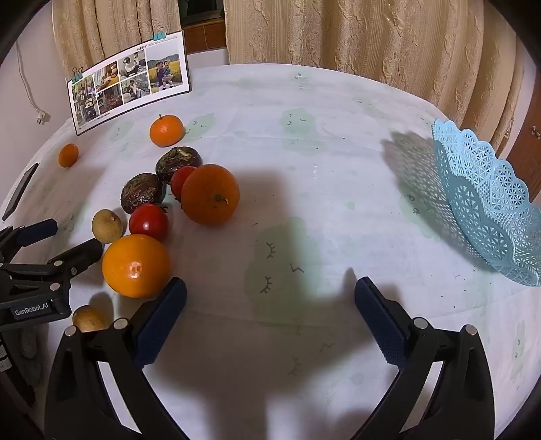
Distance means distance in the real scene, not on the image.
[request] distance from the spot at pixel x=348, y=206 to the spot at pixel x=276, y=285?
[reply] I get 80 millimetres.
[request] So how far away from us is the spot at pixel x=365, y=203 in this picture?
[reply] 149 millimetres or so.
[request] Say whether the spot at pixel x=276, y=285 is located less than 210 millimetres from the camera that shot this. Answer yes or no.
[reply] Yes.
[request] Please determine how far apart the spot at pixel x=201, y=309 and the spot at pixel x=289, y=152 are.
[reply] Just about 152 millimetres.
[request] Estimate the distance between the camera and the spot at pixel x=289, y=152.
[reply] 187 millimetres.
[request] I need to know which of the spot at pixel x=403, y=121 and the spot at pixel x=201, y=309 is farther from the camera.
[reply] The spot at pixel x=403, y=121, it's more distant.
[request] Who is nearer to the camera, the spot at pixel x=151, y=215 or the spot at pixel x=348, y=206?
[reply] That's the spot at pixel x=151, y=215.
